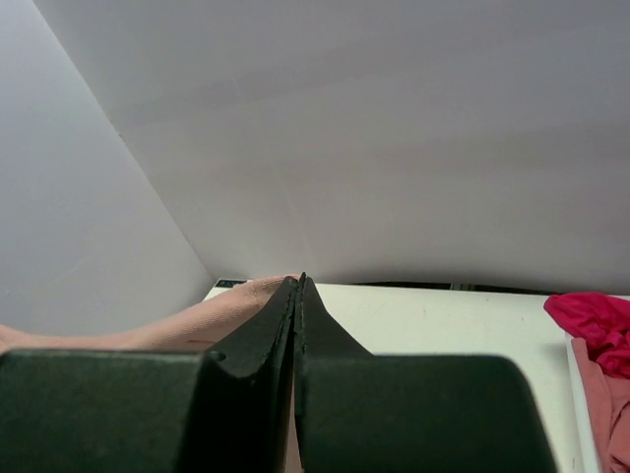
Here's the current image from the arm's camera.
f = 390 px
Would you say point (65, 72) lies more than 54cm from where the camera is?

Yes

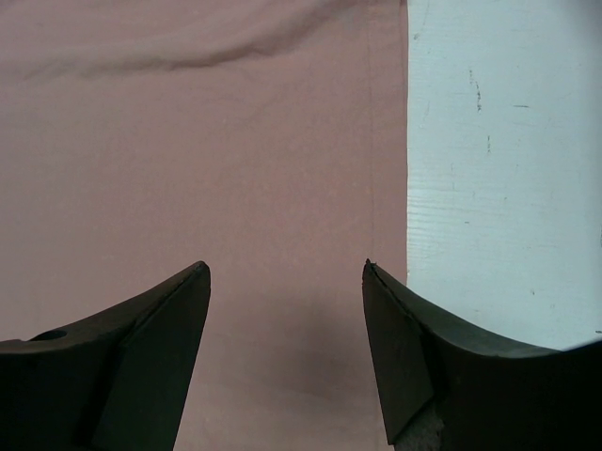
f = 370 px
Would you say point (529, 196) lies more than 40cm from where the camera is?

No

